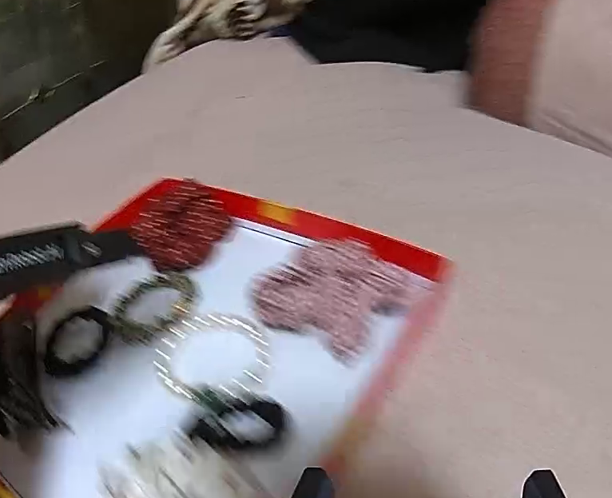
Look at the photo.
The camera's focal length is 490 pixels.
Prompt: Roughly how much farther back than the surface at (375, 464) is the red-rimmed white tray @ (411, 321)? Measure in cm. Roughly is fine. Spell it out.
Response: Six centimetres.

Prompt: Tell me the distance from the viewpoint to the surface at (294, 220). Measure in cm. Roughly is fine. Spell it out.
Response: Thirty-six centimetres.

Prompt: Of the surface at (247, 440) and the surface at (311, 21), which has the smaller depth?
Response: The surface at (247, 440).

